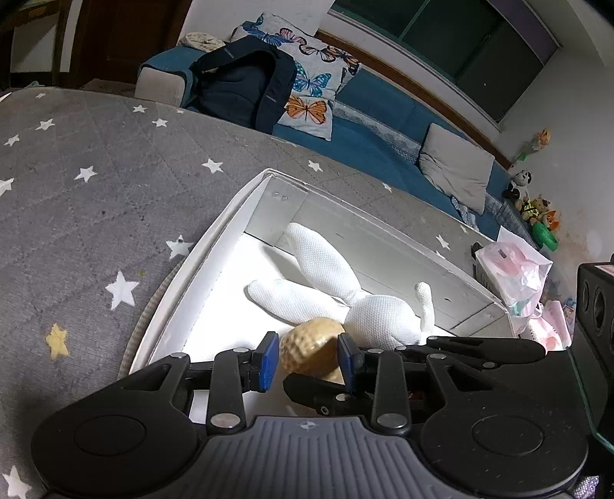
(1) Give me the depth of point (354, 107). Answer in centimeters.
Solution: 149.9 centimetres, roughly.
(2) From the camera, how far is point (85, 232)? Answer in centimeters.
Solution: Around 17.4 centimetres.
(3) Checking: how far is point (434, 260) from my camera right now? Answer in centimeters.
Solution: The camera is 22.9 centimetres from point (434, 260).
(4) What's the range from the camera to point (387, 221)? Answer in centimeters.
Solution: The depth is 38.0 centimetres.
